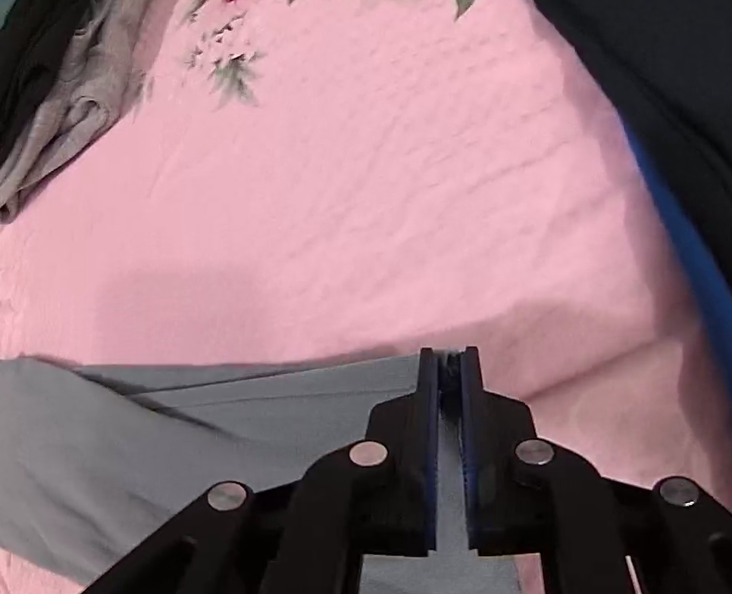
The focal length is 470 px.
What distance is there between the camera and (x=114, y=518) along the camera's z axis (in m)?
0.21

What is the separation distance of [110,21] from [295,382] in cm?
33.7

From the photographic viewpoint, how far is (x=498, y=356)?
0.16 meters

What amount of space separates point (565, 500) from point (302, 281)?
156mm

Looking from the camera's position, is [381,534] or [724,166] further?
[724,166]

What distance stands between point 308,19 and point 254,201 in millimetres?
124

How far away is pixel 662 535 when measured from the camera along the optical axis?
55mm

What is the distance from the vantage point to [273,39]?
0.26 metres

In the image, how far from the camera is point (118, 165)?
304mm

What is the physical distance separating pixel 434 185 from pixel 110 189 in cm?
24.9

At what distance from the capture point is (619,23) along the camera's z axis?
5.97 inches

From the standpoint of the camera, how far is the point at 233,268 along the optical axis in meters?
0.22

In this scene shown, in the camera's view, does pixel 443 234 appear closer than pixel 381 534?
No

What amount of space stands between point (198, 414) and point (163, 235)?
11.2cm

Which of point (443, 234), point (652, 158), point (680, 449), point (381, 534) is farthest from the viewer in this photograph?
point (443, 234)

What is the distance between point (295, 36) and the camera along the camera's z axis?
25.1 cm

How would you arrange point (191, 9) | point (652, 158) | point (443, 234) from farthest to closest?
point (191, 9) > point (443, 234) > point (652, 158)

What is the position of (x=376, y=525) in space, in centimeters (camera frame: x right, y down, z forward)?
(0.0, 3.7, 7.0)

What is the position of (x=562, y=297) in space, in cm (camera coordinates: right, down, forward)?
(6.9, 0.1, 15.5)

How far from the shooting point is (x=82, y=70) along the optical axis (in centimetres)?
28.9

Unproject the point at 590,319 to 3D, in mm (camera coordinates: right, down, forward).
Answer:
(77, 9, 149)

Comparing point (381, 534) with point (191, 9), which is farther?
point (191, 9)
